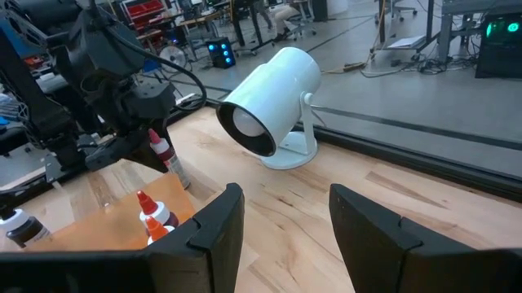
Prompt: Which half of the frame is the better place to drop a tool that must not touch the red-capped food coloring bottle near x=165, y=151, left or right?
Options: left | right
Response: right

Prompt: Someone directly behind the camera, looking where it looks, wants to face the dark bottle near x=24, y=229. Should they turn left or right?
Options: right | left
Response: left

Prompt: To make space for a caption beside the big white cylinder near x=283, y=78, away from the red-capped food coloring bottle near x=165, y=151, should the image be padded on the right or left edge?
Options: right | left
Response: right

Prompt: With x counting up from the image's left edge, would assigning the big white cylinder near x=283, y=78's x to the dark bottle near x=24, y=229 by mistake give an x that is too large or too small?
Options: too small | too large
Response: too large

